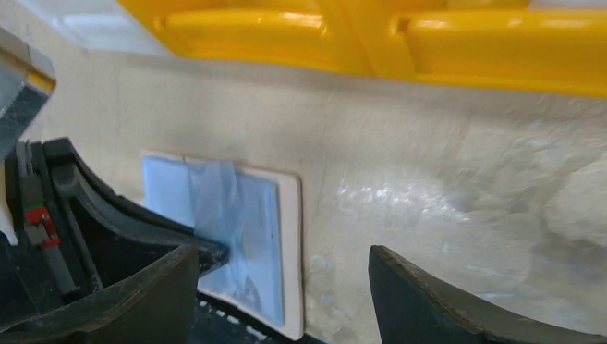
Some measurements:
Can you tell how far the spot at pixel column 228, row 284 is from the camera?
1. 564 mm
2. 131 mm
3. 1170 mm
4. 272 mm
4
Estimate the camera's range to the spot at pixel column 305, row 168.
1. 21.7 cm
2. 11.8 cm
1
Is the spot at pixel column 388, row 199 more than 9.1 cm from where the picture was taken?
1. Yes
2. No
1
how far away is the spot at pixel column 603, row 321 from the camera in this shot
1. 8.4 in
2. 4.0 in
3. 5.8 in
3
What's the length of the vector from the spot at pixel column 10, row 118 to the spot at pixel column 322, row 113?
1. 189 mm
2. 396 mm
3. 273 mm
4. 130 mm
4
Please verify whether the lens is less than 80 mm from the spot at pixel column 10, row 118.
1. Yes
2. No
2
